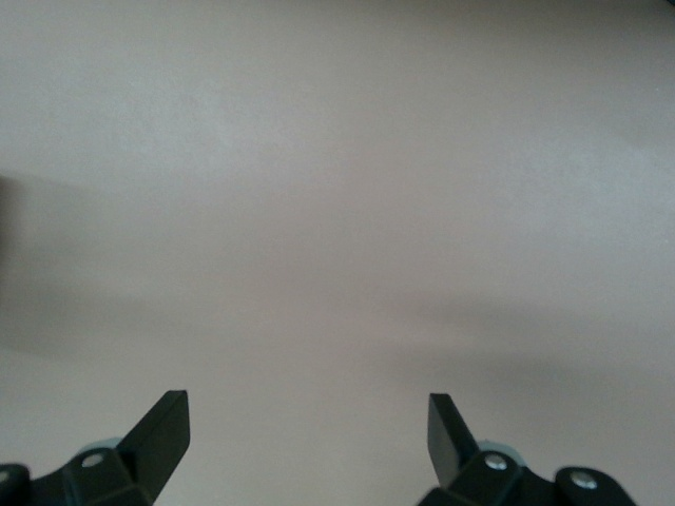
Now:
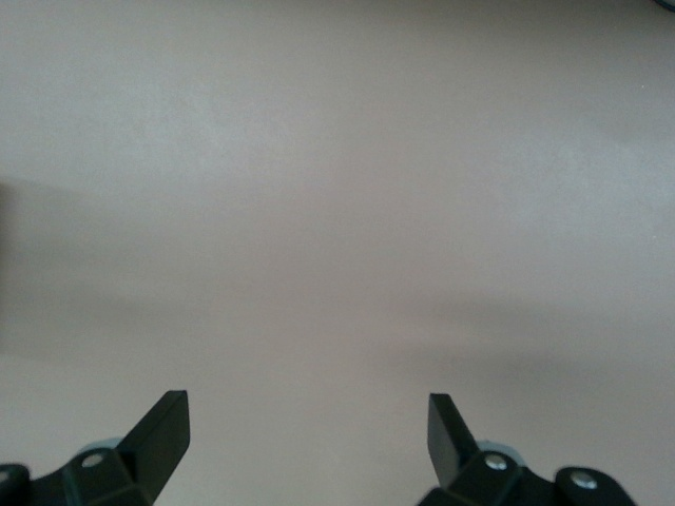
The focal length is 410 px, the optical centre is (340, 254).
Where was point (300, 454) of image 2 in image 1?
[304, 456]
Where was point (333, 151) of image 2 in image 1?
[343, 150]
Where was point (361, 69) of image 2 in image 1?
[372, 68]
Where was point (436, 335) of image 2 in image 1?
[443, 338]
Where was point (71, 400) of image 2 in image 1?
[75, 396]
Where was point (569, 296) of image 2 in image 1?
[578, 300]
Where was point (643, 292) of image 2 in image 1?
[654, 297]
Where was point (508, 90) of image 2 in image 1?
[521, 91]
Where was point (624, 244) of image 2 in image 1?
[636, 248]
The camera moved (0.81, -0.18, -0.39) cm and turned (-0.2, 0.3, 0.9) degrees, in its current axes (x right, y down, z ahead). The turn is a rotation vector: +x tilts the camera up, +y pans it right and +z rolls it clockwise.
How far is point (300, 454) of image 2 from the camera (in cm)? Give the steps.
Same point in image 1: (304, 456)
Lens distortion: small
Without the rotation = (304, 456) rotated by (0.2, -0.3, -0.9) degrees = (305, 455)
Disparity in x = 305 - 300 = 5 px, too small to triangulate
Depth ≈ 59.0 cm
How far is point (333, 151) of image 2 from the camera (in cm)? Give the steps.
Same point in image 1: (343, 150)
Lens distortion: small
Without the rotation = (343, 150) rotated by (0.2, -0.3, -0.9) degrees = (339, 148)
Disparity in x = 339 - 333 = 6 px, too small to triangulate
Depth ≈ 53.2 cm
